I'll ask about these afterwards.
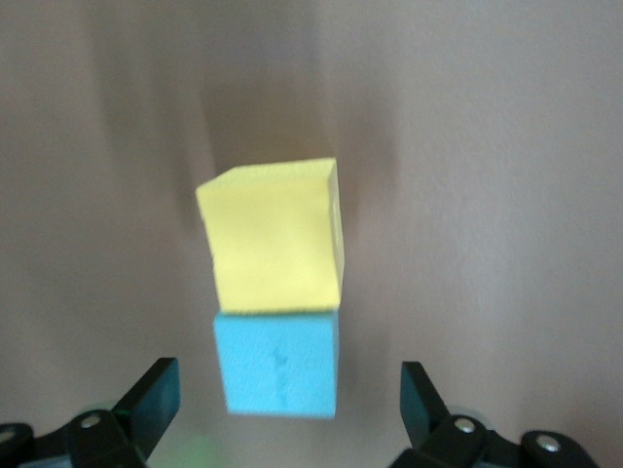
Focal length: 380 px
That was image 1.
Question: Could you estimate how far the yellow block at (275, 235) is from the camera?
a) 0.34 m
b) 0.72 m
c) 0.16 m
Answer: c

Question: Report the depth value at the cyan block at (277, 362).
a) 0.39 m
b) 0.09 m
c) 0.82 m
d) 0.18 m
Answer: d

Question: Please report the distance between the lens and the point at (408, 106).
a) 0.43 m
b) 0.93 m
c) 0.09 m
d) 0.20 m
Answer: d

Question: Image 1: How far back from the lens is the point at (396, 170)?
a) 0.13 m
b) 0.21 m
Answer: b

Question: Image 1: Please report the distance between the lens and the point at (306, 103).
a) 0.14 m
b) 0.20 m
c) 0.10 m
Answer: b

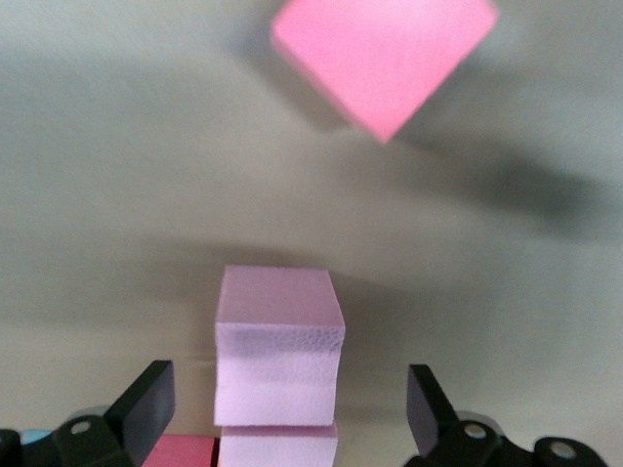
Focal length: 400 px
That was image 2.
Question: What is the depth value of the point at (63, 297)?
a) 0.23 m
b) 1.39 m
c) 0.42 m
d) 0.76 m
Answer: a

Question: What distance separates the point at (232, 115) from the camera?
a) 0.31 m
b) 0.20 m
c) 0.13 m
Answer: b

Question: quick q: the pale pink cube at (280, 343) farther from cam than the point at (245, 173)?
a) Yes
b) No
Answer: b

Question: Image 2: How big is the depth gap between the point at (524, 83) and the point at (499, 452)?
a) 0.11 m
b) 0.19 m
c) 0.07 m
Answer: a

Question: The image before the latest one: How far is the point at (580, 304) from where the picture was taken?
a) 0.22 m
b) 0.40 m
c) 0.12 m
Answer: a

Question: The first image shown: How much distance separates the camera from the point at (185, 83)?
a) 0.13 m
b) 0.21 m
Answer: b

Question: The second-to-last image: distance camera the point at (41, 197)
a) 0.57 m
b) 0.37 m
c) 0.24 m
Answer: c

